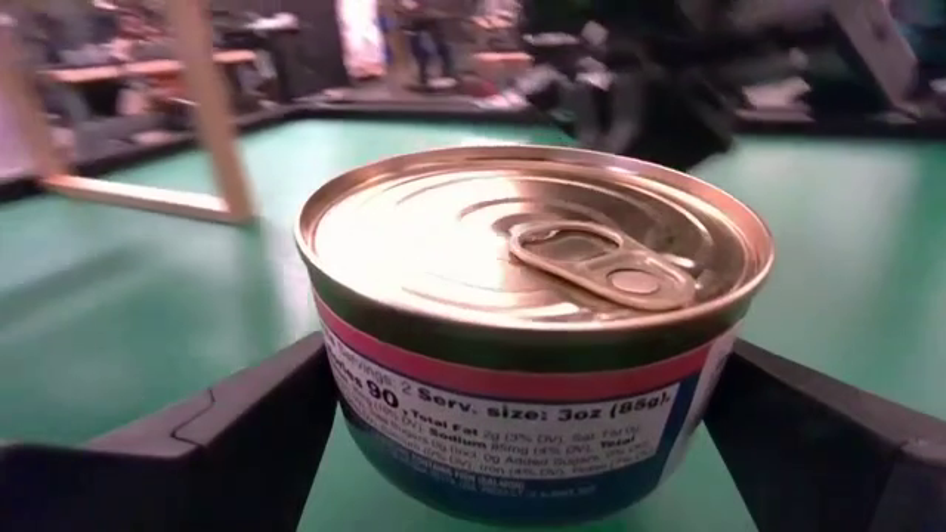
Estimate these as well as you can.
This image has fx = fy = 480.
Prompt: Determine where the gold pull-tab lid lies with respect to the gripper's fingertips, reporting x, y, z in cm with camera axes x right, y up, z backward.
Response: (1.5, 1.8, 3.0)

